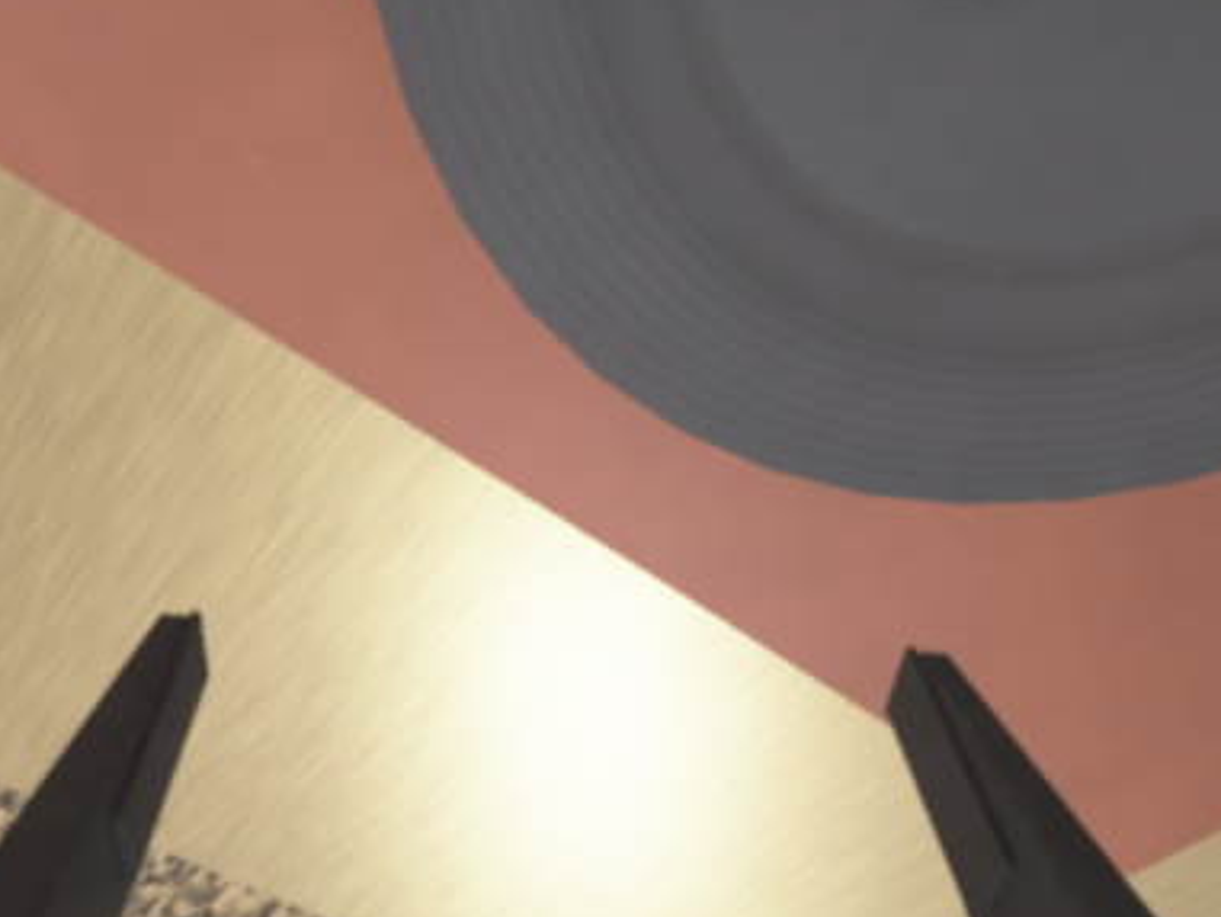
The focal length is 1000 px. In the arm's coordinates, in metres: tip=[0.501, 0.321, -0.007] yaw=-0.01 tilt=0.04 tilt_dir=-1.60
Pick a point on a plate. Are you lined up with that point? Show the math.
Plate: at (914, 149)
Where the gripper would land: (540, 386)
Gap right in the picture ≈ 0.056 m
Gap up in the picture ≈ 0.051 m
Picture right, in the arm's axes = (cos(yaw), sin(yaw)) = (cos(-0.01), sin(-0.01)) = (1.000, -0.010)
Picture up, in the arm's axes = (-sin(yaw), cos(yaw)) = (0.010, 1.000)
Move = gap right × picture right + gap up × picture up = 0.056 × (1.000, -0.010) + 0.051 × (0.010, 1.000) = (0.057, 0.050) m
Goal = tip + move = (0.501, 0.321) + (0.057, 0.050) = (0.558, 0.371) m
Distance to move = √(0.057² + 0.050²) = 0.076 m
Lined up (within 0.02 m)? 0.076 ≥ 0.02, so no
